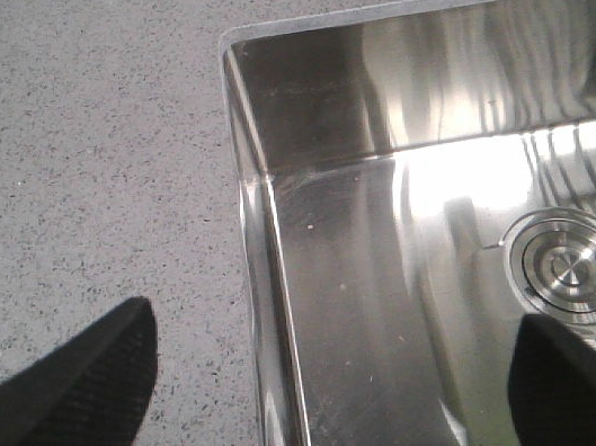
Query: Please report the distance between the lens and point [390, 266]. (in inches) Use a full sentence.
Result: Seen from the camera, point [390, 266] lies at a depth of 21.0 inches.
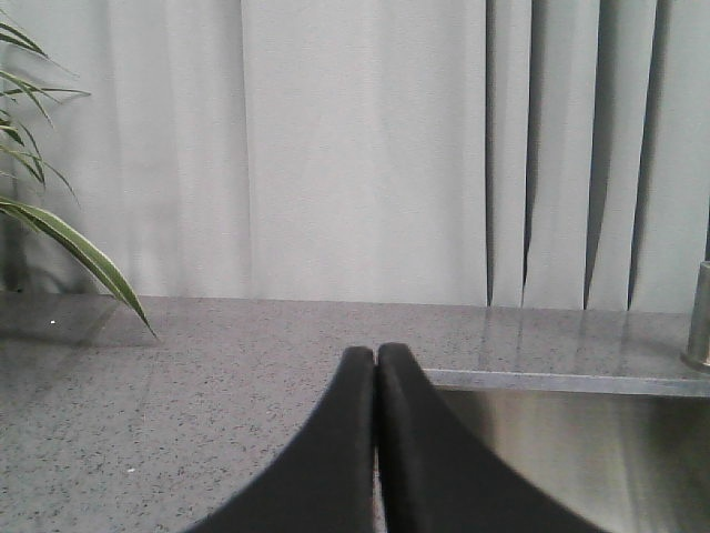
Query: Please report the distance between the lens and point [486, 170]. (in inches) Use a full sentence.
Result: Seen from the camera, point [486, 170] lies at a depth of 23.6 inches.
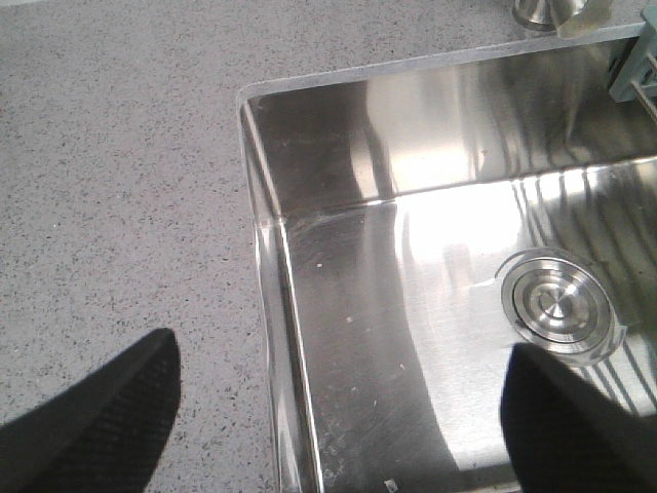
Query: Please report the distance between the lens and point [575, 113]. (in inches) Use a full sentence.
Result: Seen from the camera, point [575, 113] lies at a depth of 20.9 inches.
